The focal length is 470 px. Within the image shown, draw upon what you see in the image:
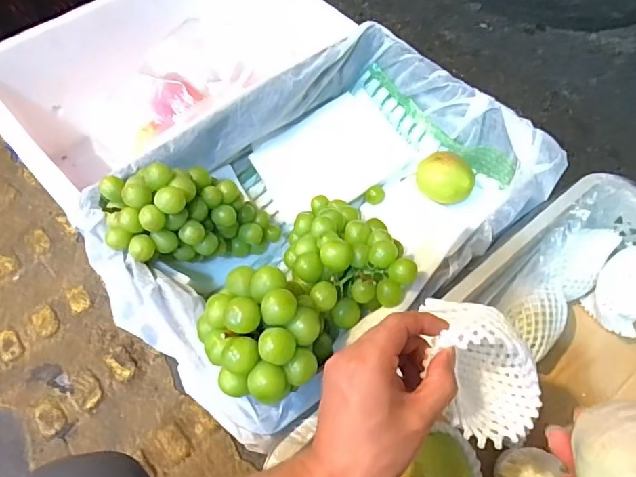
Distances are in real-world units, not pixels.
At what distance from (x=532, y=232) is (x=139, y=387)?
0.597 meters

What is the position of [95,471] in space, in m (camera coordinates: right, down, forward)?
(-0.170, 0.178, 0.356)

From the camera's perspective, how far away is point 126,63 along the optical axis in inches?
36.77

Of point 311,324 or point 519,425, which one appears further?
point 311,324

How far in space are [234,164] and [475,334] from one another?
446 millimetres

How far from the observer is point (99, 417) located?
0.694m

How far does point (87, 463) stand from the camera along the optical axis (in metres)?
0.363

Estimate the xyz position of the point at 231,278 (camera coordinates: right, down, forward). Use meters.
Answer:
(-0.079, 0.036, 0.423)

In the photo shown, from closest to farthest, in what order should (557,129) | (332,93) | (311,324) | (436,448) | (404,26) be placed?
(311,324) → (436,448) → (332,93) → (557,129) → (404,26)

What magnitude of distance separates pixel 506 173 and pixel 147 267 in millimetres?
489

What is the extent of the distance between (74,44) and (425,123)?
65.1 cm

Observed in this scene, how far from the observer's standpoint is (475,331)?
1.058ft

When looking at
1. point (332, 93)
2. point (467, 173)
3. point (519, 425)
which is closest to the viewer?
point (519, 425)

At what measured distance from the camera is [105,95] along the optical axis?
928mm

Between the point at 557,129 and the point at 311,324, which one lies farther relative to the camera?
the point at 557,129

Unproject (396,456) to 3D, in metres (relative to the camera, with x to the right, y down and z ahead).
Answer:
(0.049, 0.136, 0.291)

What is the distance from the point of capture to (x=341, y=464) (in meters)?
0.292

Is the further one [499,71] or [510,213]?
[499,71]

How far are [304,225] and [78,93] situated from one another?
619mm

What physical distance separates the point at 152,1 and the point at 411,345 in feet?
2.867

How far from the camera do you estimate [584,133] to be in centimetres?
114.3

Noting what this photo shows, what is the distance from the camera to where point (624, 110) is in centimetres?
124.1

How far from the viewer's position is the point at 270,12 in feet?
2.737
